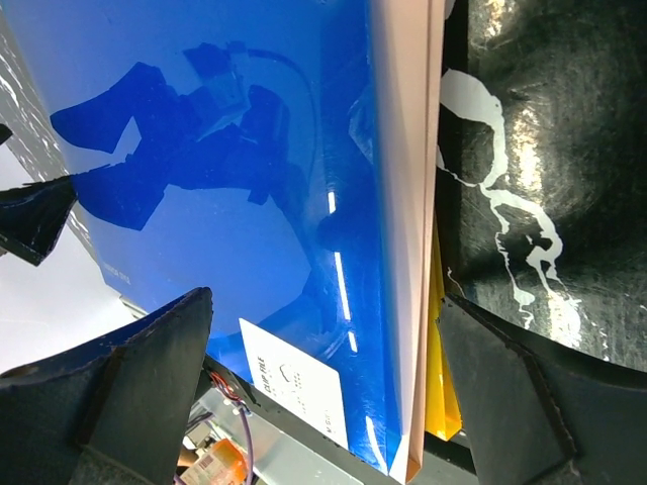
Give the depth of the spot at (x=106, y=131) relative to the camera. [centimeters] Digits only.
24.0
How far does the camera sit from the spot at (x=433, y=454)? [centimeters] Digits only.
24.8
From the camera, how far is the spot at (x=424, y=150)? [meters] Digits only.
0.113
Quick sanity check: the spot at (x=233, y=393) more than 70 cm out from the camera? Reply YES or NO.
NO
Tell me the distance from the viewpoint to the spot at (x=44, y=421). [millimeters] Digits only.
62
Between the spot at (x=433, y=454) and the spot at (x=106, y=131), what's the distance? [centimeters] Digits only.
28.5
